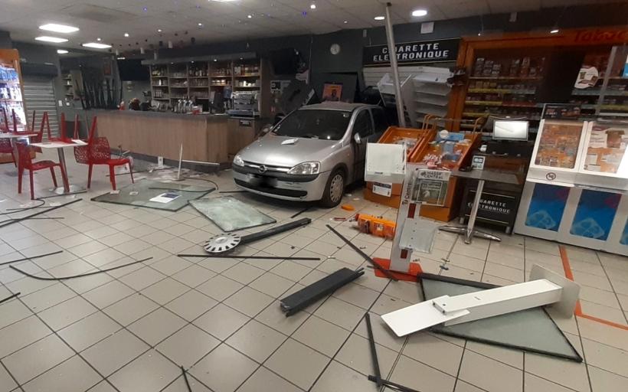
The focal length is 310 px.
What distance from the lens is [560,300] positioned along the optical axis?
2.28 meters

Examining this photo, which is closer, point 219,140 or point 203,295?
point 203,295

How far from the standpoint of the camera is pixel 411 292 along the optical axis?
2.48 m

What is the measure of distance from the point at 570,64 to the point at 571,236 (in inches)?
98.7

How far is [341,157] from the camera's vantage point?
170 inches

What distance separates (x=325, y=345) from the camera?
6.23 ft

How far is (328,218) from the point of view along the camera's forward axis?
3.99 metres

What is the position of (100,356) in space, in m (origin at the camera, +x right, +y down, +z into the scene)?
(-1.19, 0.90, 1.75)

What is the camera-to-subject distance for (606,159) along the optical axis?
3.06m

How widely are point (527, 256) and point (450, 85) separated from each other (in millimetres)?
2787

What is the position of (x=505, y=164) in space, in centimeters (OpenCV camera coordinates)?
(220, -36, 359)

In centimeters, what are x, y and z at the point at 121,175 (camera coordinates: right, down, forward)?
(-349, -37, 565)

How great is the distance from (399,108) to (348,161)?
1.36m

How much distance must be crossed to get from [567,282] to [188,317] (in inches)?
105

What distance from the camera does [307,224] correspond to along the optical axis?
3.78 metres

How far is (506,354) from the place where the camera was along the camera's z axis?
6.19ft

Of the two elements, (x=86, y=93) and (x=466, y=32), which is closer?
(x=466, y=32)

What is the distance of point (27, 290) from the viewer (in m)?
2.31

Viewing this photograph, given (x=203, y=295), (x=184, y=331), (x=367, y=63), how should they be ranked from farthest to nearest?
(x=367, y=63) > (x=203, y=295) > (x=184, y=331)

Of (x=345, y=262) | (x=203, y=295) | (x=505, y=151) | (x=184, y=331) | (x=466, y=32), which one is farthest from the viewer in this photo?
(x=466, y=32)

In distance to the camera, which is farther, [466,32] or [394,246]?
[466,32]

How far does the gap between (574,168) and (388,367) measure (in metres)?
2.88

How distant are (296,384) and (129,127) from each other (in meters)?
7.17
